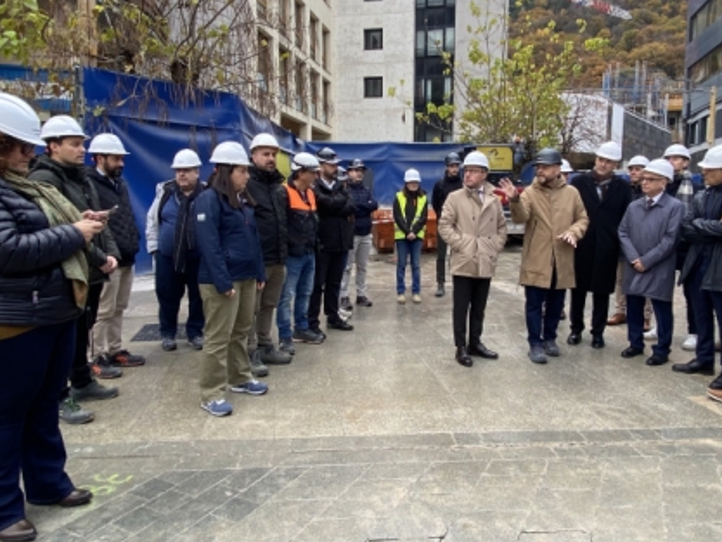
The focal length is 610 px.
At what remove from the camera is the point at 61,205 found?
9.93ft

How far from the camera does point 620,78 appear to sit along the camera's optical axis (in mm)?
55182

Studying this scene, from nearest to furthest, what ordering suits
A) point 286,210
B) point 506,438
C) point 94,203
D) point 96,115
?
point 506,438
point 94,203
point 286,210
point 96,115

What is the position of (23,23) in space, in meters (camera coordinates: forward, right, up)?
(6.77, -3.63, 2.70)

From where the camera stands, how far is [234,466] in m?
3.51

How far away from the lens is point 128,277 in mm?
5630

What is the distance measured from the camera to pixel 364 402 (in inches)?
177

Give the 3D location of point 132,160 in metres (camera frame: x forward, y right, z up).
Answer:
(8.44, -3.08, 1.52)

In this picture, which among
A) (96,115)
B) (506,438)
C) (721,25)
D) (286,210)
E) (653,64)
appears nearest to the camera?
(506,438)

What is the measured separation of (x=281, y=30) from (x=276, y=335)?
4.91 meters

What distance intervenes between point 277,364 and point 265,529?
2.68 metres

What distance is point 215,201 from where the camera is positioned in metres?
4.35

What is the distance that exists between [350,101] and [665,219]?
107 feet

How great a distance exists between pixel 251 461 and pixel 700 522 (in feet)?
7.72

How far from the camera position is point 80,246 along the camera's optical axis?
2.79 metres

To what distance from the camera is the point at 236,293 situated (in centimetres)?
441

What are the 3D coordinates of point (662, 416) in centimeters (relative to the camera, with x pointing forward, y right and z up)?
(407, 208, -100)

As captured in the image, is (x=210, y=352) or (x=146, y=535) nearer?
(x=146, y=535)

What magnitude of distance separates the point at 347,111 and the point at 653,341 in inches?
1273

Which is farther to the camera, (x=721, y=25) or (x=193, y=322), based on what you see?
(x=721, y=25)

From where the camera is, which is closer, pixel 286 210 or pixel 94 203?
pixel 94 203

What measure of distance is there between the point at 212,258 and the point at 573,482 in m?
2.67

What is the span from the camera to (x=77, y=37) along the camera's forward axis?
25.2 feet
